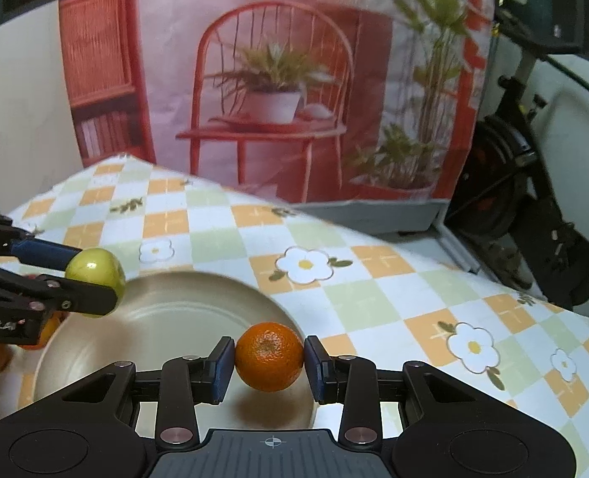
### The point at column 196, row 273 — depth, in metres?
That's 0.246m.

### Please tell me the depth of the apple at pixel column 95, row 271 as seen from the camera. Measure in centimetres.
The camera is 16.8cm from the apple at pixel column 95, row 271.

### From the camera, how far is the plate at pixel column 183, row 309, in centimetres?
About 23.8cm from the camera.

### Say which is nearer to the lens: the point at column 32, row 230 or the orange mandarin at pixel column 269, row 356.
The orange mandarin at pixel column 269, row 356 is closer.

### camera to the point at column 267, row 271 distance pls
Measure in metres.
Roughly 0.300m.

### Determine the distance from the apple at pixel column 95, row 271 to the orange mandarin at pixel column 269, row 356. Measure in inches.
5.0in or so.

